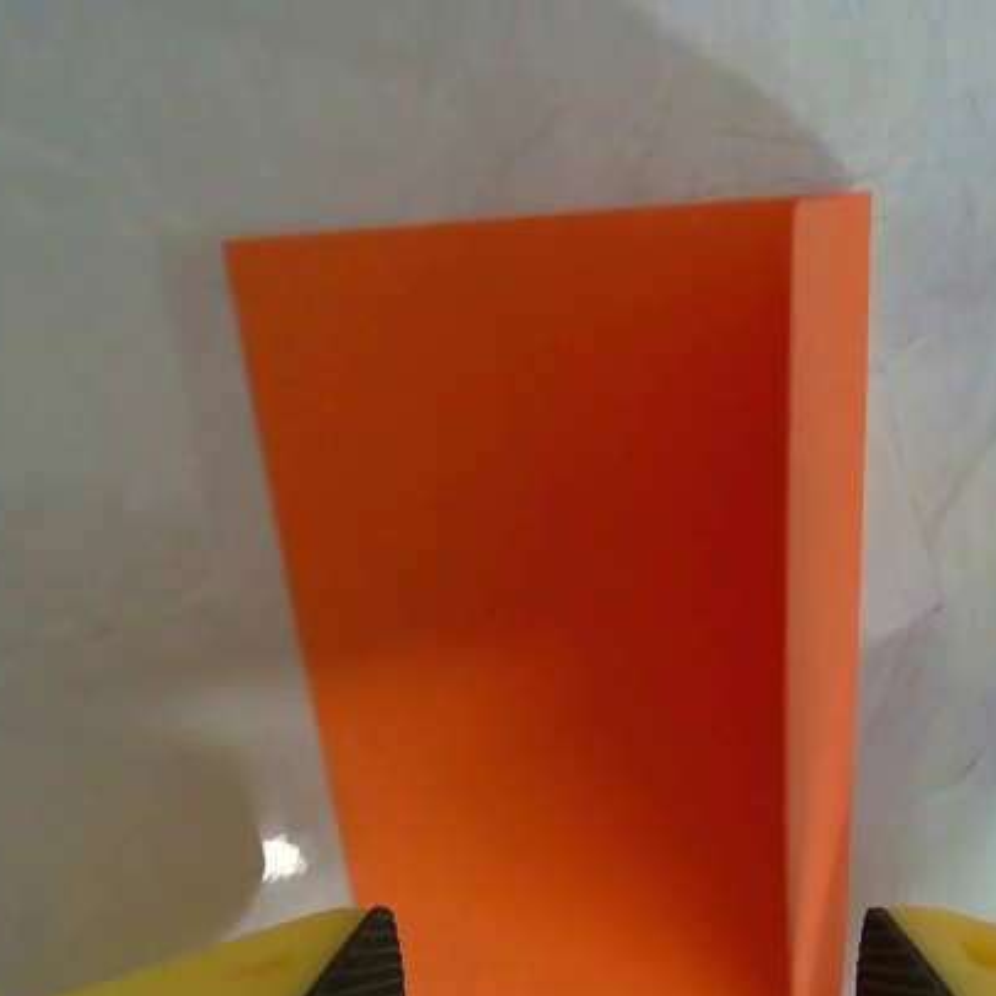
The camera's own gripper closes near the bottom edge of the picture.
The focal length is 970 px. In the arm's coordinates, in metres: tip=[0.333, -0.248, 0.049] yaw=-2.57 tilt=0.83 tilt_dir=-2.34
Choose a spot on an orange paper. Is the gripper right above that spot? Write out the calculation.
Orange paper: at (565, 440)
Where the gripper would land: (576, 926)
Offset right in the picture: about -0.001 m
Offset up in the picture: about 0.050 m
Picture right, in the arm's axes = (cos(yaw), sin(yaw)) = (cos(-2.57), sin(-2.57)) = (-0.841, -0.541)
Picture up, in the arm's axes = (-sin(yaw), cos(yaw)) = (0.541, -0.841)
Move = offset right * picture right + offset up * picture up = -0.001 * (-0.841, -0.541) + 0.050 * (0.541, -0.841) = (0.028, -0.042) m
New position = tip + move = (0.333, -0.248) + (0.028, -0.042) = (0.361, -0.290) m
Length of the move = sqrt(0.028^2 + (-0.042)^2) = 0.050 m
Lined up (within 0.02 m)? 0.050 >= 0.02, so no
